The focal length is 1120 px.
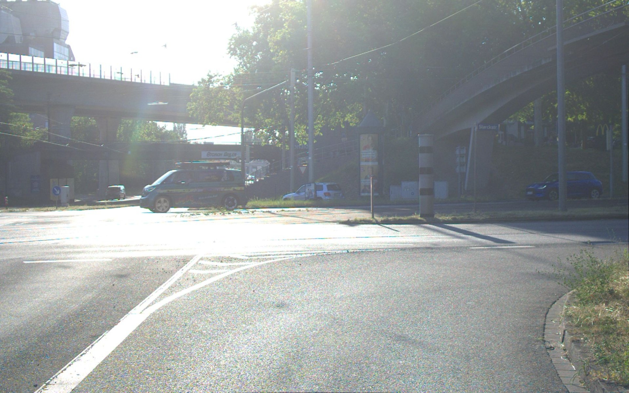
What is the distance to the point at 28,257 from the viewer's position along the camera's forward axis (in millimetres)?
20090

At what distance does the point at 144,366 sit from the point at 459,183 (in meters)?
66.4

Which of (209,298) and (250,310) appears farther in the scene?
(209,298)

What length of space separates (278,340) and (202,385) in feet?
7.45

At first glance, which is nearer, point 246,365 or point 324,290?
point 246,365

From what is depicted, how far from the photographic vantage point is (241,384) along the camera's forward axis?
810 cm

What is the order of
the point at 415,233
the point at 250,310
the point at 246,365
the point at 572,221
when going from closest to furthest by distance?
the point at 246,365 < the point at 250,310 < the point at 415,233 < the point at 572,221

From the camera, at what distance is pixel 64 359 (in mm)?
9257

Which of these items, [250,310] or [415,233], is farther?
[415,233]

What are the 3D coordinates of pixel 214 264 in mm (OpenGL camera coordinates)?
(-1632, -1187, -18646)

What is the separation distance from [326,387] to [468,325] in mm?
3743

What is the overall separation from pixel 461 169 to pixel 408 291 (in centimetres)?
6273

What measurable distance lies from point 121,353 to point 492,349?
323 centimetres

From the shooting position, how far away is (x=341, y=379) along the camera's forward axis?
835 cm

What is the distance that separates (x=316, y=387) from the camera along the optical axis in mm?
8024

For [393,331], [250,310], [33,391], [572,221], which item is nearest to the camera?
[33,391]

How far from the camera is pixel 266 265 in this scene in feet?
60.2

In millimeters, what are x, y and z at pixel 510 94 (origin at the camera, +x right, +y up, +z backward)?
(11314, 5575, -64213)

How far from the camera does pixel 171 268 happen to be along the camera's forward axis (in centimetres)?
1795

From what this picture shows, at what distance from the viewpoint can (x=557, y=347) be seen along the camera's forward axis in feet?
33.3

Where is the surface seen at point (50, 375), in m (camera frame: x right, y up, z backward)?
(-2.02, -1.40, -8.64)

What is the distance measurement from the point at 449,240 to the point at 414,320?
1320cm

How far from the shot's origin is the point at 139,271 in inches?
681
